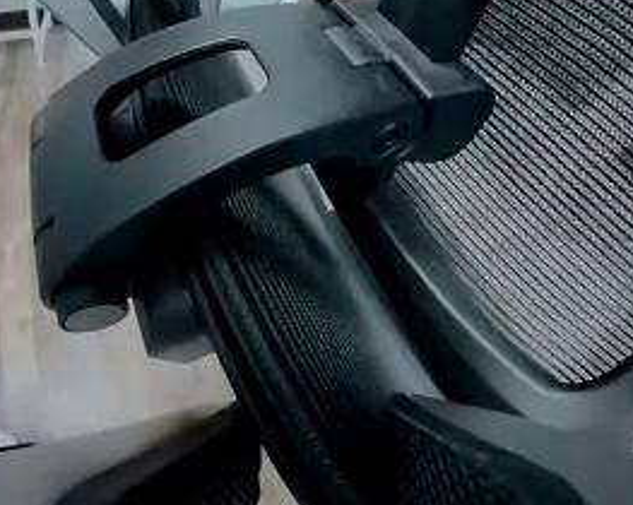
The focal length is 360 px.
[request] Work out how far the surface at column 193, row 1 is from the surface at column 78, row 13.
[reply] 2.4 inches
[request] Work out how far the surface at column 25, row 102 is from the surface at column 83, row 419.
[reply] 45.3 inches
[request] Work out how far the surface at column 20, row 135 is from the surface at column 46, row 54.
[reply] 20.0 inches
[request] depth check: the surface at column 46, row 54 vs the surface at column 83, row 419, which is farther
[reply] the surface at column 46, row 54
